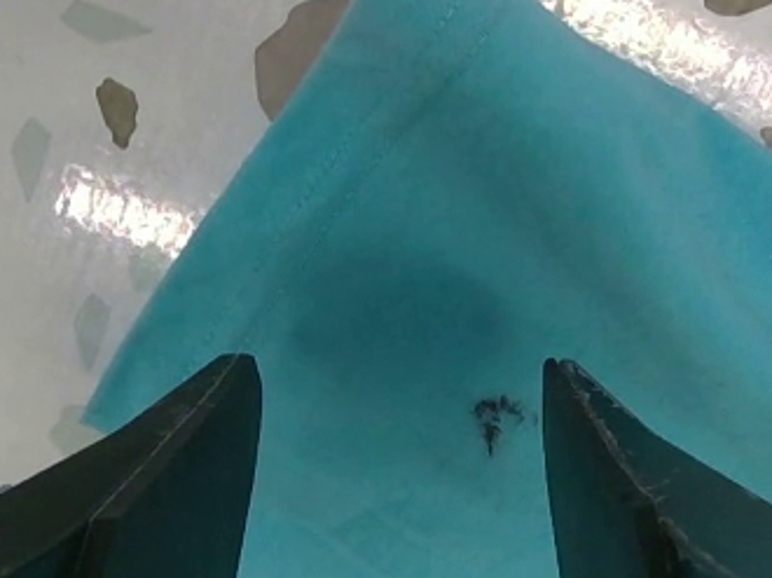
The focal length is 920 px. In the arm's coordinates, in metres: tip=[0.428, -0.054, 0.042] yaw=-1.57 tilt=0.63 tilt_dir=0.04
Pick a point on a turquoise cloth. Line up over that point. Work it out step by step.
Turquoise cloth: at (476, 200)
Going straight down, the gripper lands at: (406, 325)
Offset right in the image ≈ 0.013 m
Offset up in the image ≈ 0.025 m
Image right, in the arm's axes = (cos(yaw), sin(yaw)) = (cos(-1.57), sin(-1.57)) = (0.001, -1.000)
Image up, in the arm's axes = (-sin(yaw), cos(yaw)) = (1.000, 0.001)
Move = offset right × image right + offset up × image up = 0.013 × (0.001, -1.000) + 0.025 × (1.000, 0.001) = (0.025, -0.013) m
Target = tip + move = (0.428, -0.054) + (0.025, -0.013) = (0.453, -0.067) m
Length of the move = √(0.025² + (-0.013)²) = 0.028 m
Lined up before moving (within 0.02 m)? 0.028 ≥ 0.02, so no
